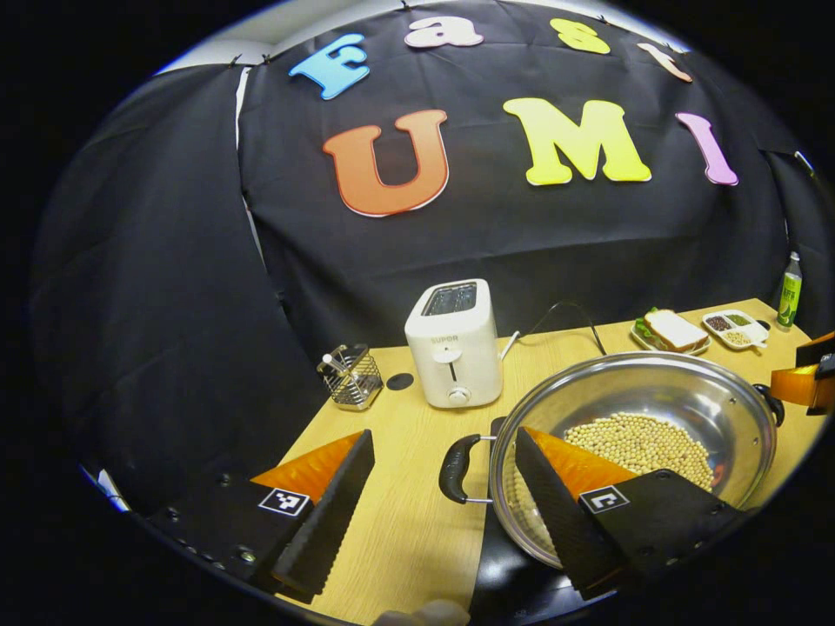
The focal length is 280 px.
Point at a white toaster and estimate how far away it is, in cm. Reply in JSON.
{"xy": [449, 324], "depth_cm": 34.2}
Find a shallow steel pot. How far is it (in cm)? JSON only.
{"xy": [665, 385], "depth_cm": 23.0}
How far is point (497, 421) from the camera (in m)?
0.306
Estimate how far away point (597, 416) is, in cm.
25.5
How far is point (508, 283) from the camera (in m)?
0.616
